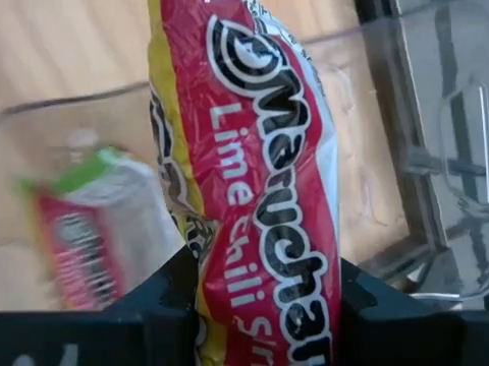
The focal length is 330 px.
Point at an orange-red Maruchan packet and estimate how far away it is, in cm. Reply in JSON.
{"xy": [245, 128], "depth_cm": 6.6}
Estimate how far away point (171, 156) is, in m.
0.072
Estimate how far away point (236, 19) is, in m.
0.067
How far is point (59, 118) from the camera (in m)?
0.218
